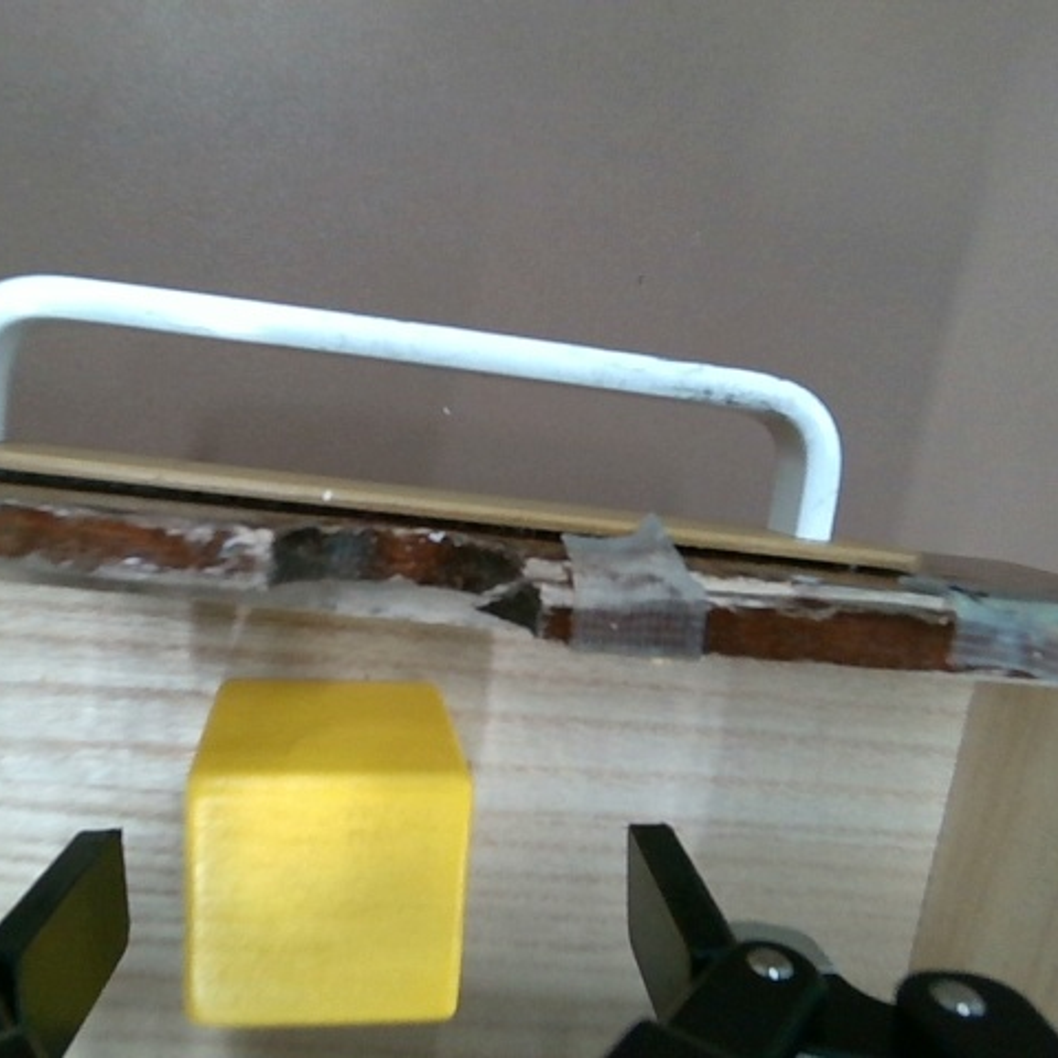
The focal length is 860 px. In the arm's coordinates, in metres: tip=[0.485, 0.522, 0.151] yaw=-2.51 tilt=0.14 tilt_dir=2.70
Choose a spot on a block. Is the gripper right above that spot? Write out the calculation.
Block: pixel (327, 878)
Spot straight below the gripper: (376, 842)
Error right in the picture ≈ -0.009 m
Error up in the picture ≈ 0.009 m (measured parallel to the ground, though from here the point appears below the landing spot)
Picture right, in the arm's axes = (cos(yaw), sin(yaw)) = (cos(-2.51), sin(-2.51)) = (-0.807, -0.590)
Picture up, in the arm's axes = (-sin(yaw), cos(yaw)) = (0.590, -0.807)
Move = error right × picture right + error up × picture up = -0.009 × (-0.807, -0.590) + 0.009 × (0.590, -0.807) = (0.013, -0.002) m
Target = tip + move = (0.485, 0.522) + (0.013, -0.002) = (0.498, 0.520) m
Distance to move = √(0.013² + (-0.002)²) = 0.013 m
Lined up (within 0.02 m)? 0.013 < 0.02, so yes
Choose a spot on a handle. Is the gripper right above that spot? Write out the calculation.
Handle: pixel (384, 342)
Spot straight below the gripper: (376, 842)
Error right in the picture ≈ 0.003 m
Error up in the picture ≈ 0.094 m
Picture right, in the arm's axes = (cos(yaw), sin(yaw)) = (cos(-2.51), sin(-2.51)) = (-0.807, -0.590)
Picture up, in the arm's axes = (-sin(yaw), cos(yaw)) = (0.590, -0.807)
Move = error right × picture right + error up × picture up = 0.003 × (-0.807, -0.590) + 0.094 × (0.590, -0.807) = (0.053, -0.078) m
Target = tip + move = (0.485, 0.522) + (0.053, -0.078) = (0.538, 0.444) m
Distance to move = √(0.053² + (-0.078)²) = 0.094 m
Lined up (within 0.02 m)? 0.094 ≥ 0.02, so no
